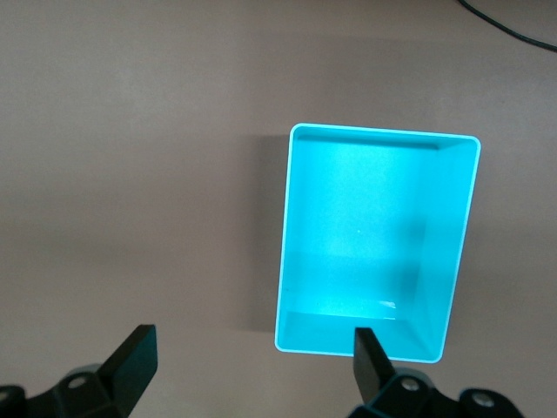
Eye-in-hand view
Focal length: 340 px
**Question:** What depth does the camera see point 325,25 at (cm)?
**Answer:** 48.6 centimetres.

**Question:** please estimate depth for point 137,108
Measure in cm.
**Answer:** 51.8 centimetres.

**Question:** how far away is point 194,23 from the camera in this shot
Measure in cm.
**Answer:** 49.1 centimetres.

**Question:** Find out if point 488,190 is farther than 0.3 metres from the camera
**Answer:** Yes.

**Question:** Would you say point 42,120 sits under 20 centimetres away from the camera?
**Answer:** No.

